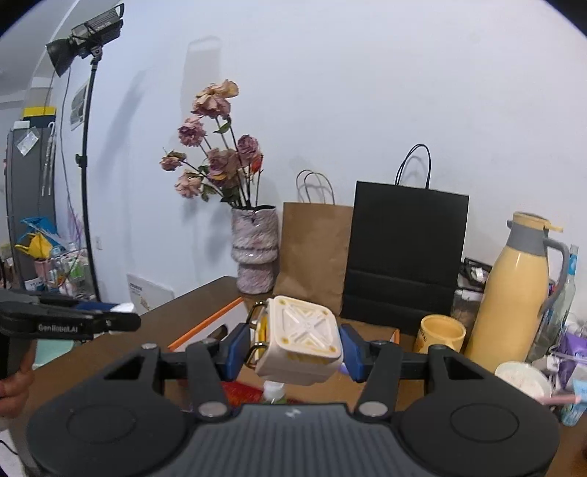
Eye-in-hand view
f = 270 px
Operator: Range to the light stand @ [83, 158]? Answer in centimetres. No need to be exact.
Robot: 68 centimetres
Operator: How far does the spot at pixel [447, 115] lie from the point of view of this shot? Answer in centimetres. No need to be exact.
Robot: 51 centimetres
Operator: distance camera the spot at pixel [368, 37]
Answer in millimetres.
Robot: 526 millimetres
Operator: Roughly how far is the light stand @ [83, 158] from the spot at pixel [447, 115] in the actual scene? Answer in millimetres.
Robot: 1119 millimetres
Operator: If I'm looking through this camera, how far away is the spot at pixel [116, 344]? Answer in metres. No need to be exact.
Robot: 0.48 metres
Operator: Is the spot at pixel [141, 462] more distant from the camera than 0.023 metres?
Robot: Yes
